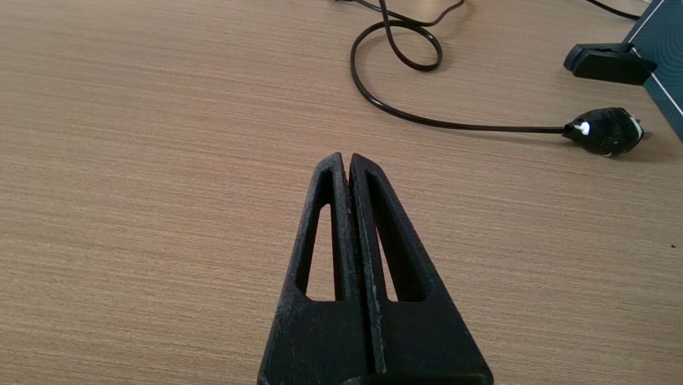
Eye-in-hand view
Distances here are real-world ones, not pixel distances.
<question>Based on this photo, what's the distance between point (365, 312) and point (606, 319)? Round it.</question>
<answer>My estimate is 19 centimetres.</answer>
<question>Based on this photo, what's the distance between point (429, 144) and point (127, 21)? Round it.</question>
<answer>My estimate is 25 centimetres.</answer>
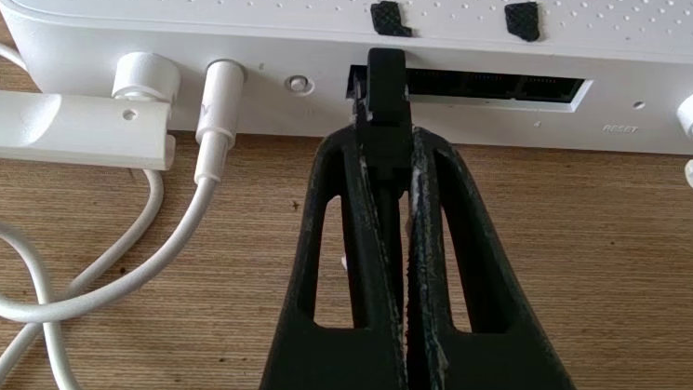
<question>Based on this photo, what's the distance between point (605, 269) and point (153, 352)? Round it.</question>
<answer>My estimate is 10 centimetres.</answer>
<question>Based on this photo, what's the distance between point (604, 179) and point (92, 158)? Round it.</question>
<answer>My estimate is 12 centimetres.</answer>
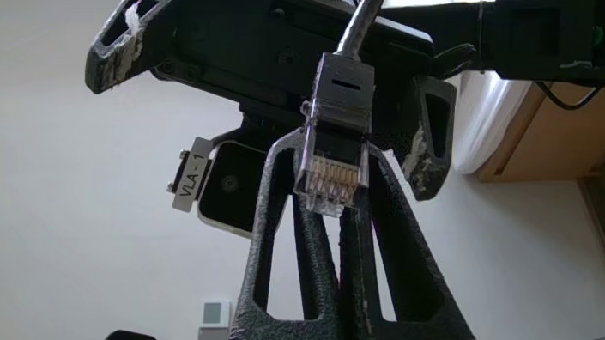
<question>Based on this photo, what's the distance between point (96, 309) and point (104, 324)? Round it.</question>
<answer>My estimate is 5 centimetres.</answer>
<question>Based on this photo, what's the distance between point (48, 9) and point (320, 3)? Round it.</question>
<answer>My estimate is 246 centimetres.</answer>
